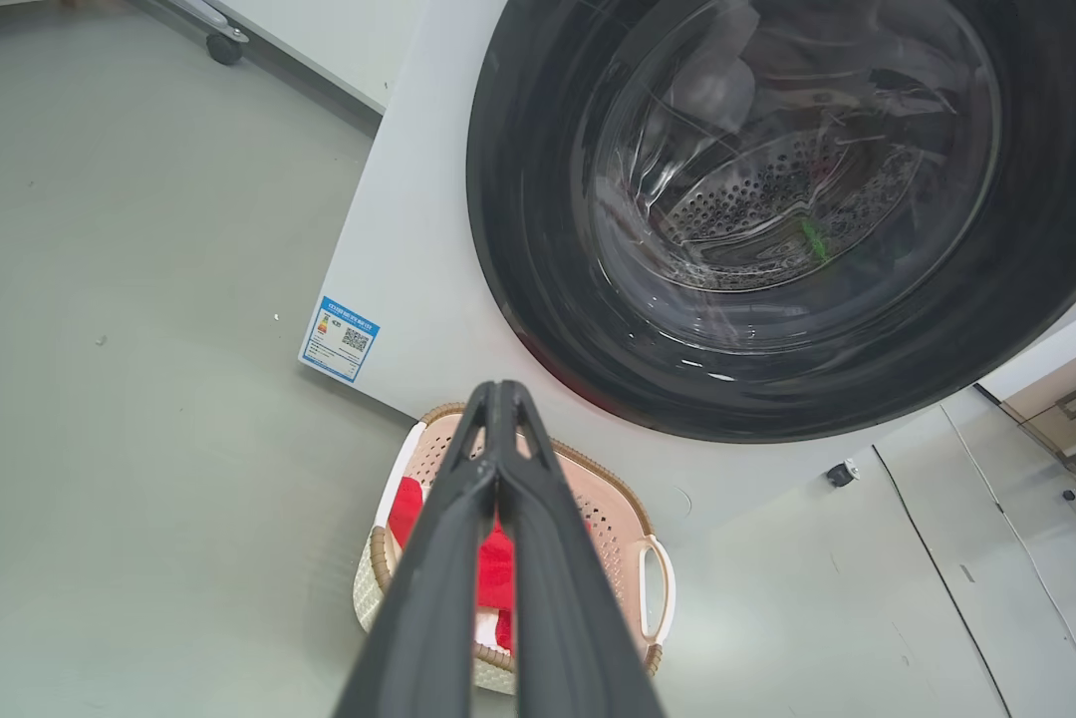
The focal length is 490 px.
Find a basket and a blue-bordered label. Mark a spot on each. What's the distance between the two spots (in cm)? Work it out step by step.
Basket: at (610, 507), depth ≈ 56.0 cm
Blue-bordered label: at (340, 337), depth ≈ 57.1 cm
Offset in the image plane ≈ 37.0 cm
Depth offset = 57.1 - 56.0 = 1.1 cm
Straight-line distance = √(offset in the image plane² + depth offset²) = √(37.0² + 1.1²) = 37.0 cm
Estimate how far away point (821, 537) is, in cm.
107.9
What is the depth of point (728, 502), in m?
0.624
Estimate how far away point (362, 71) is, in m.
1.013
